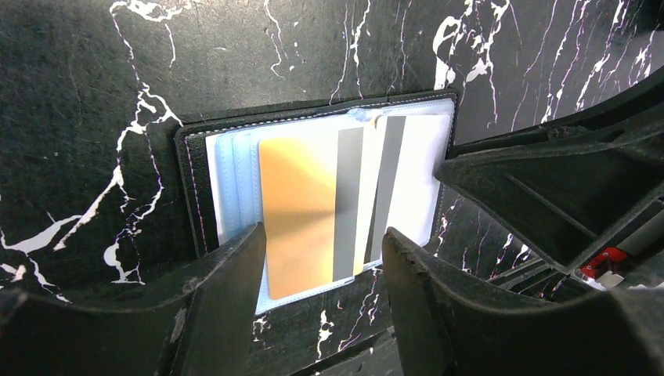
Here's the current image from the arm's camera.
Q1. If the tan-orange card seen at (297, 211) and the white card seen at (419, 180) traded places in a tray, with the white card seen at (419, 180) moving to where the tan-orange card seen at (297, 211) is, which way in the image would the white card seen at (419, 180) move, left or right?
A1. Left

Q2. Is it true that the part of the open card holder seen at (192, 196) is anywhere but the left half of the image?
A2. No

Q3. If a tool sweeps the tan-orange card seen at (297, 211) rightward in the camera image, does the tan-orange card seen at (297, 211) get closer to the white card seen at (419, 180)?
A3. Yes

Q4. Pushing the open card holder seen at (192, 196) rightward: does that bring it nearer the image centre?
A4. Yes

